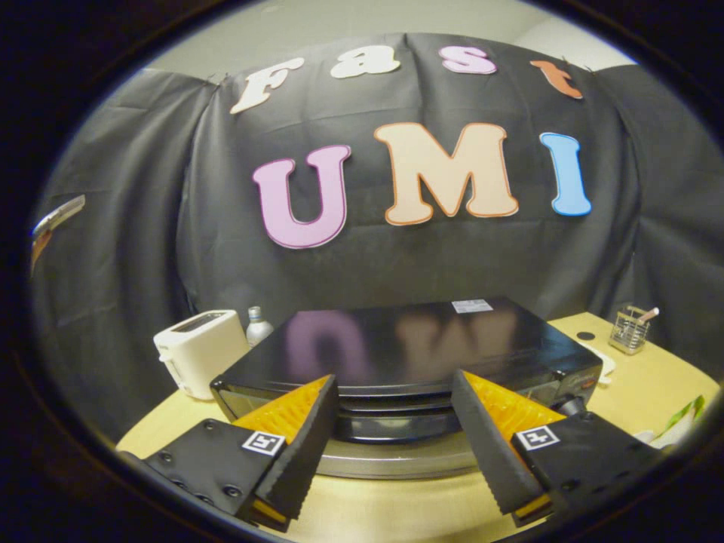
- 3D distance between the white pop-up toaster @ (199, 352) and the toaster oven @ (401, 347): 0.410 m.
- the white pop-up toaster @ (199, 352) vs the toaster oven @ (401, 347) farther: The white pop-up toaster.
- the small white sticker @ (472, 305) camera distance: 0.291 m.
